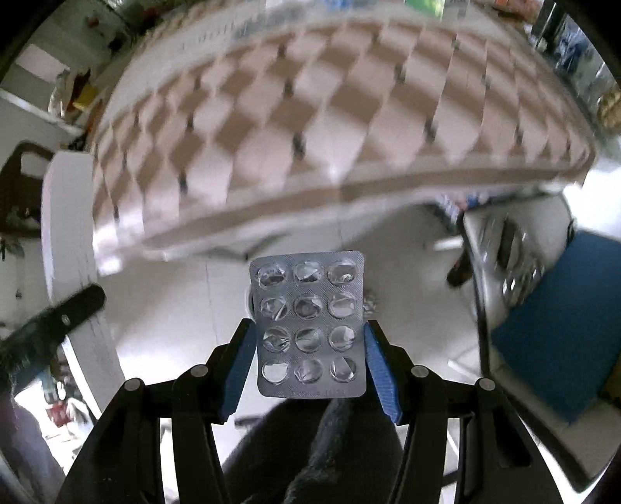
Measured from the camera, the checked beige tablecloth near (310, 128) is 7 inches away.
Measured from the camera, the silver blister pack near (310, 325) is 5 inches away.
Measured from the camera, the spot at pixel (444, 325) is 32 inches away.
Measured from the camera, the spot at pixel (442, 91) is 6 inches away.
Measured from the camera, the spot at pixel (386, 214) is 35 inches away.
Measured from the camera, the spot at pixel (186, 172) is 8 inches away.
